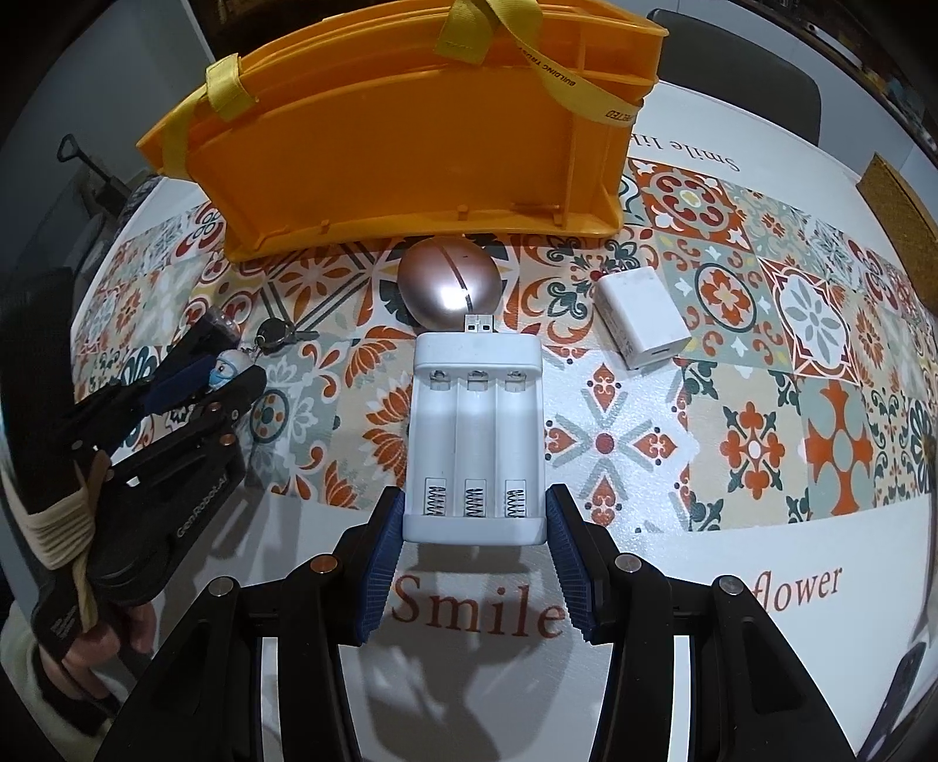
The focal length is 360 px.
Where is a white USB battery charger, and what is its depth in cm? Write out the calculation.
Location: (473, 487)
Edges: (409, 430), (543, 430)
Apparent span = 543 - 409 = 134 px
Real span ≈ 4.7 cm
Depth = focal length · real span / apparent span = 360 · 4.7 / 134 = 12.6 cm
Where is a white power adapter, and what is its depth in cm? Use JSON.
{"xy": [633, 302], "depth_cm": 16.3}
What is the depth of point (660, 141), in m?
0.25
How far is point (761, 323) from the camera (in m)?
0.18
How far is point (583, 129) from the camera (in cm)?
12.9
